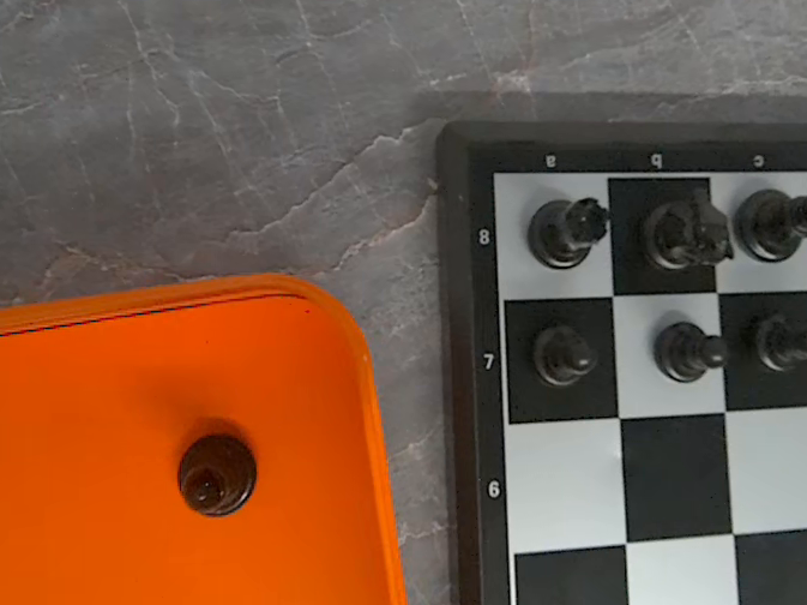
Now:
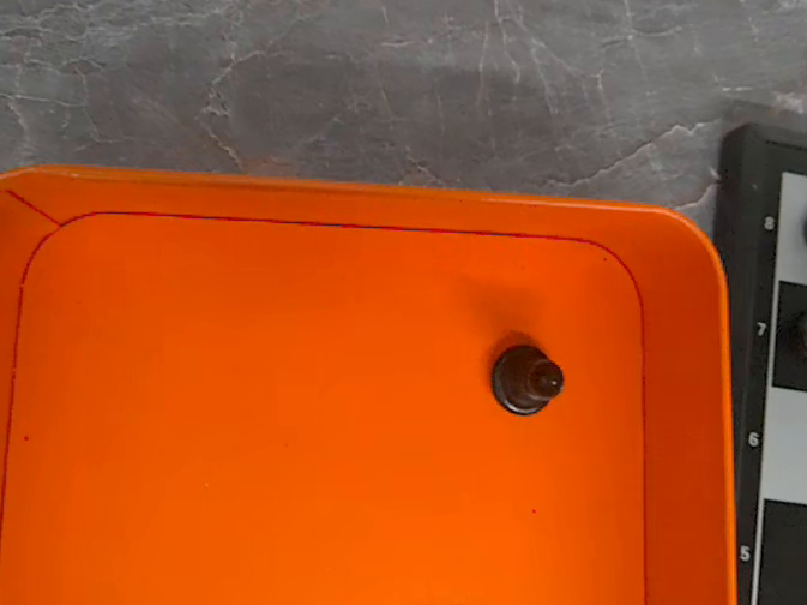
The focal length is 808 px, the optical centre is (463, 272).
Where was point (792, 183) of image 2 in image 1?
[506, 185]
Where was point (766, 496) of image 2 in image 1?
[517, 550]
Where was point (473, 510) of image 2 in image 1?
out of view
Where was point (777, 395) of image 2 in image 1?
[517, 433]
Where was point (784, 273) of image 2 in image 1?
[510, 290]
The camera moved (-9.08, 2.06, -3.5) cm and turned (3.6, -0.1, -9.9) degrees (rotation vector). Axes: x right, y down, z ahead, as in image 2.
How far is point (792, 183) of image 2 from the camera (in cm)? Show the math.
Same point in image 1: (506, 185)
Lens distortion: small
Without the rotation = (506, 185) rotated by (-3.6, 0.1, 9.9) degrees = (517, 245)
Shift in x = 517 - 792 = -275 px
Pixels from centre = 517 - 463 = 54 px
Depth = (focal length * move right - pixels from centre * move ahead) / shift = (808 * (-9.08) - 54 * (-3.5)) / (-275) = (-7336.64 - (-189)) / (-275) = -7147.64 / (-275) = 26.0 cm
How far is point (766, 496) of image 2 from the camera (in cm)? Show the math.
Same point in image 1: (517, 550)
Lens distortion: small, but non-square pixels can throw off triangulation
Depth ≈ 24.5 cm
